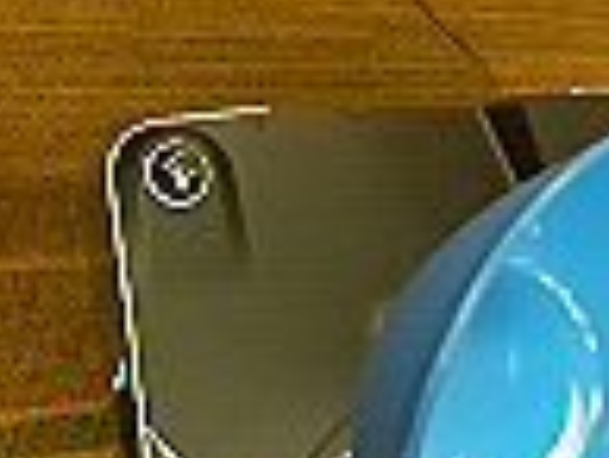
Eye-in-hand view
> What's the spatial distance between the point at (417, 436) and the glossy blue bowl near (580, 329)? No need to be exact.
Around 7 centimeters.
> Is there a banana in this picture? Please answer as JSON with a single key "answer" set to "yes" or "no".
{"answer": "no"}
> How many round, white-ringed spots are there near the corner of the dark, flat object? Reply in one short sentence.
There is one round, white-ringed spot.
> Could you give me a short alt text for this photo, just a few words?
Blue bowl and dark flat object on wood
